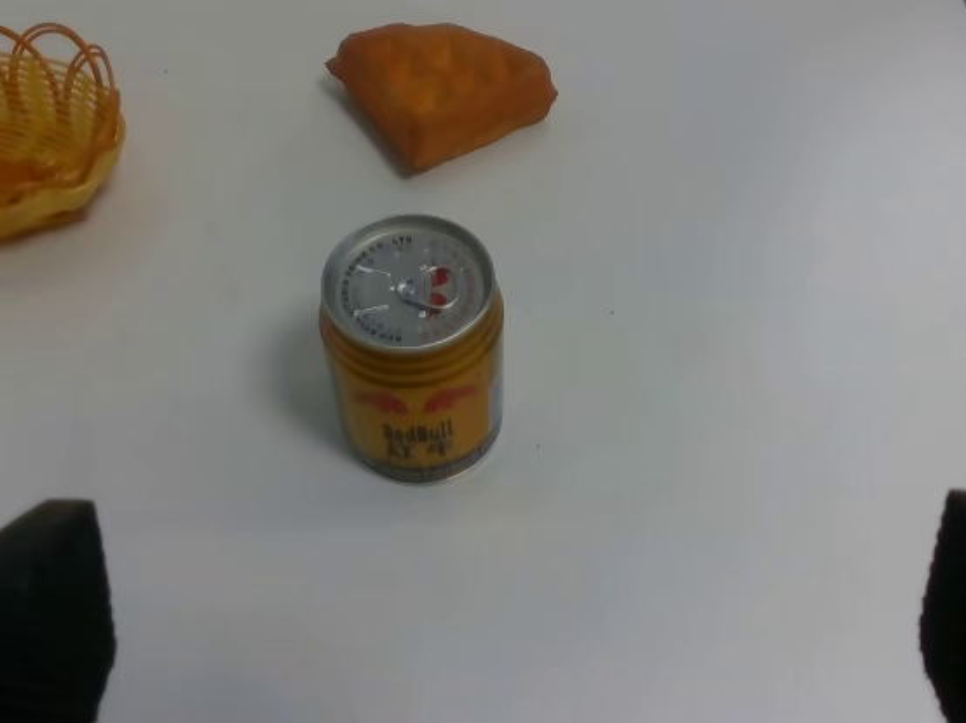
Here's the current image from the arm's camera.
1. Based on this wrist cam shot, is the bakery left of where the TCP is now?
yes
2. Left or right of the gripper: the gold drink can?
left
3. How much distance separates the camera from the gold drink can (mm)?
345
